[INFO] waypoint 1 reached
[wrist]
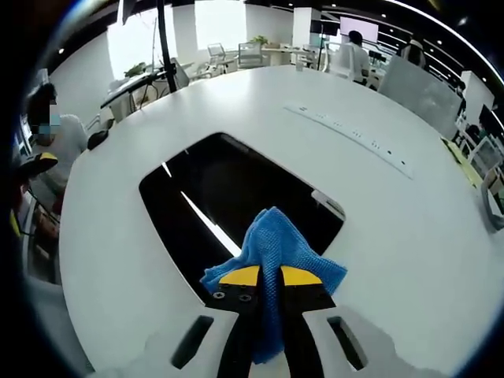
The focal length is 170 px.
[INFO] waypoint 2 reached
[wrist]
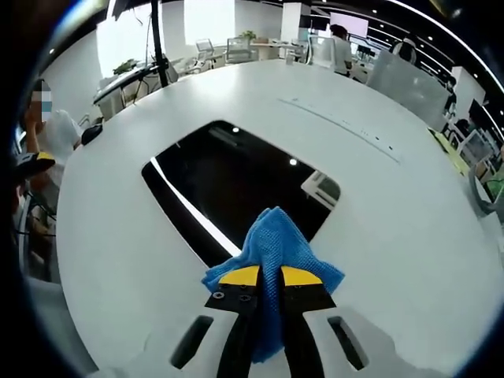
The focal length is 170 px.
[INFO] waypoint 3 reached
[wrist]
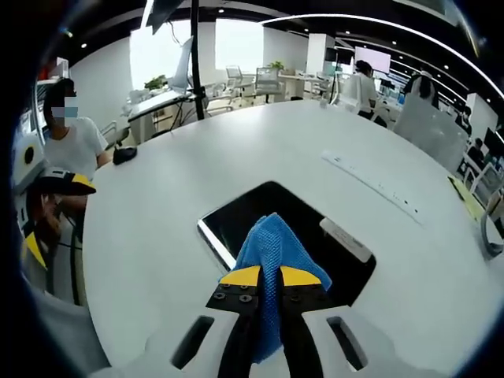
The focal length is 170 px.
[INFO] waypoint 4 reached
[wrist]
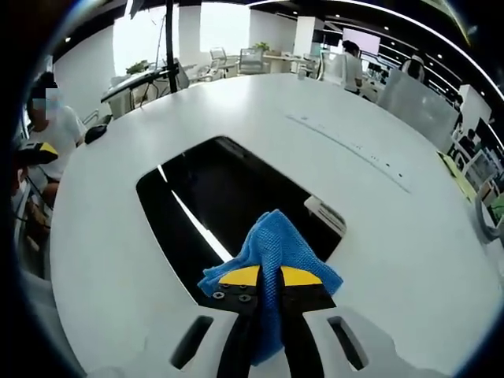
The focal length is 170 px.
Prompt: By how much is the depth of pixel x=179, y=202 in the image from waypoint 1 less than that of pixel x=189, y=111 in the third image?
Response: 0.717 m

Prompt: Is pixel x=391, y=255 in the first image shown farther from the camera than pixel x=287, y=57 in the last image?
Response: no

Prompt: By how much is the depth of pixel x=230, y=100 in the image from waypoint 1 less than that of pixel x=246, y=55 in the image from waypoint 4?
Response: 2.181 m

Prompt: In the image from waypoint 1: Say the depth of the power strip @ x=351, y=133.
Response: about 0.269 m

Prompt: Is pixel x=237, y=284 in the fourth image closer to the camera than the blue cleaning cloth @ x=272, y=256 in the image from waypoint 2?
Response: yes

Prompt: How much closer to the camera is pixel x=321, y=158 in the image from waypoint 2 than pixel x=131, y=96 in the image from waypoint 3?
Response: 1.417 m

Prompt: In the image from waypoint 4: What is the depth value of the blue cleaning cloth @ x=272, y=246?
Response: about 0.119 m

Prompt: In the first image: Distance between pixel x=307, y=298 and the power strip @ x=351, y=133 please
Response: about 0.297 m

